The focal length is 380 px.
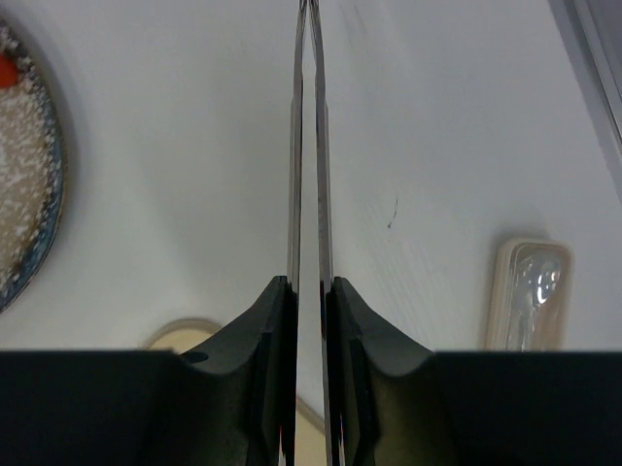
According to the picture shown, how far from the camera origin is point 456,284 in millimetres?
291

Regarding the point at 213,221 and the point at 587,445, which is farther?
the point at 213,221

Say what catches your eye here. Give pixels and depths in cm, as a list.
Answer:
- pale translucent holder [530, 296]: 27.0 cm

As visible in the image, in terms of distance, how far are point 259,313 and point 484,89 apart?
0.865 ft

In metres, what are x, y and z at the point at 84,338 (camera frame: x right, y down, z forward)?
(-0.170, 0.075, 0.278)

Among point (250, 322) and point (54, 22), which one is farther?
point (54, 22)

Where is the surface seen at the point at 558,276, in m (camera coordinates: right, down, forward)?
(0.174, 0.028, 0.269)

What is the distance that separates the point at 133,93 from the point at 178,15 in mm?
65

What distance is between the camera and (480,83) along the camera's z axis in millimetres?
284

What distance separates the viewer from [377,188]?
0.284m

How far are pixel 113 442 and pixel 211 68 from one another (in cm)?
28.6

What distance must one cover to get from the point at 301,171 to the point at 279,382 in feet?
0.645

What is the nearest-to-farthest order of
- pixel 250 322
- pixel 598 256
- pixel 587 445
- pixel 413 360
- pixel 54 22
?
1. pixel 587 445
2. pixel 413 360
3. pixel 250 322
4. pixel 54 22
5. pixel 598 256

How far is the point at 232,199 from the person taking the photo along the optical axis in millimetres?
279

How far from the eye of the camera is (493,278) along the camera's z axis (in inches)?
11.54

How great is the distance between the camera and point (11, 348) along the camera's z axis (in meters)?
0.276

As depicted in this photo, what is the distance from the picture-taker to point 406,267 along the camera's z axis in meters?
0.288

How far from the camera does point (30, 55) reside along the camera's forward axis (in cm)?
26.4
